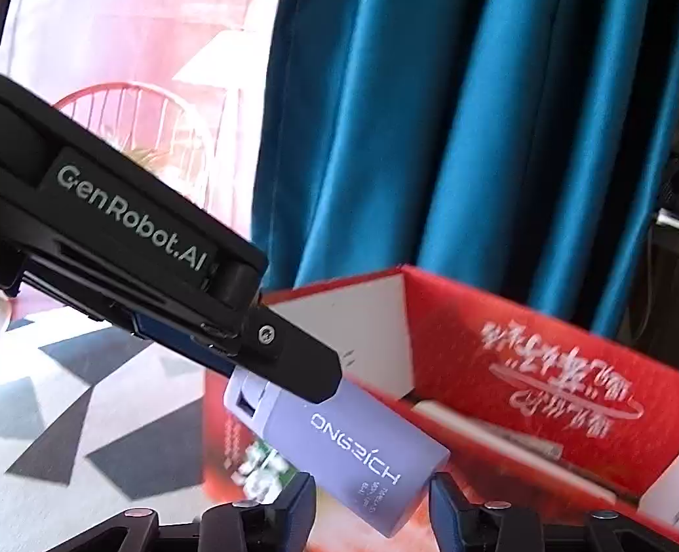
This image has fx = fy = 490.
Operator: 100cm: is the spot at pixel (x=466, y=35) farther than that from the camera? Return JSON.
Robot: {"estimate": false}
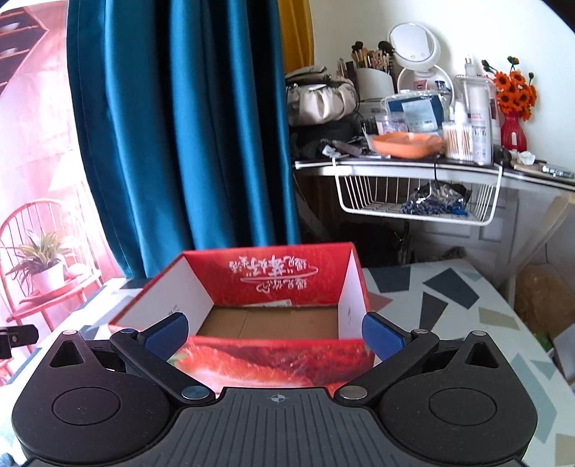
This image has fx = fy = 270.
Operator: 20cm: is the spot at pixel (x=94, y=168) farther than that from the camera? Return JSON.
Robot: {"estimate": true}
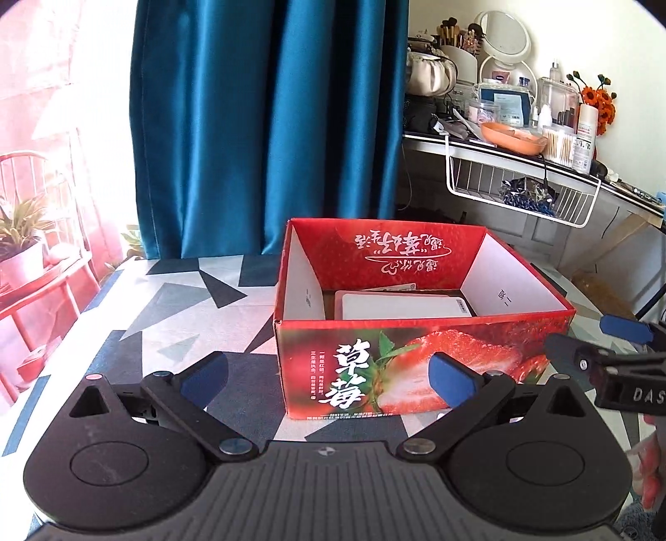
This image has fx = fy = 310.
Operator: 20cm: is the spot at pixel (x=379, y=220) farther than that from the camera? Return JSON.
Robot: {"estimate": true}
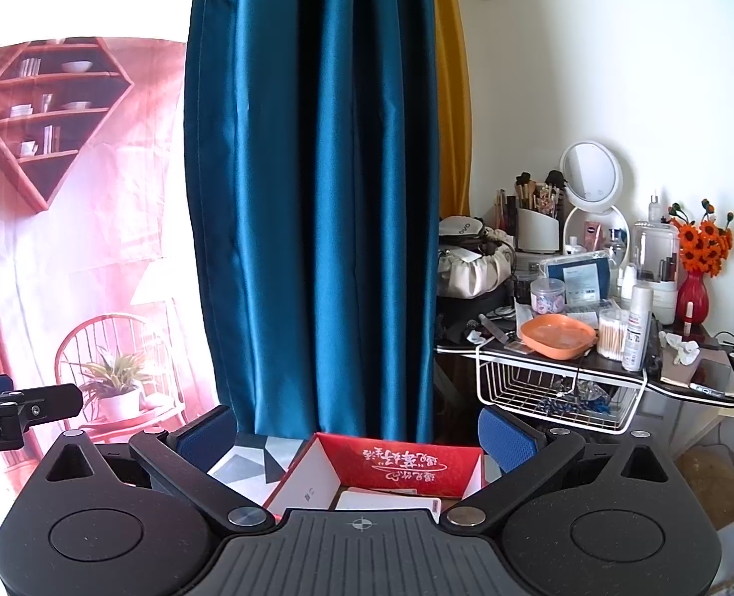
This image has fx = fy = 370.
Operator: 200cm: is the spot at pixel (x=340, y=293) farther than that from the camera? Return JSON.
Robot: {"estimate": false}
